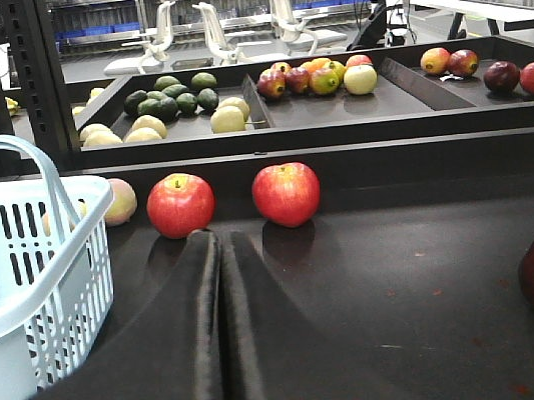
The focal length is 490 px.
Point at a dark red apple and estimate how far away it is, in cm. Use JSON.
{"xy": [501, 77], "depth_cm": 113.9}
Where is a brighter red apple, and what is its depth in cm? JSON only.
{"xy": [287, 187], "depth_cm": 68.1}
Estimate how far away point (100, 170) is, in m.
0.836
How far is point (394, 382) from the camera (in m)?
0.435
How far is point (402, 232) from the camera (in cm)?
66.6
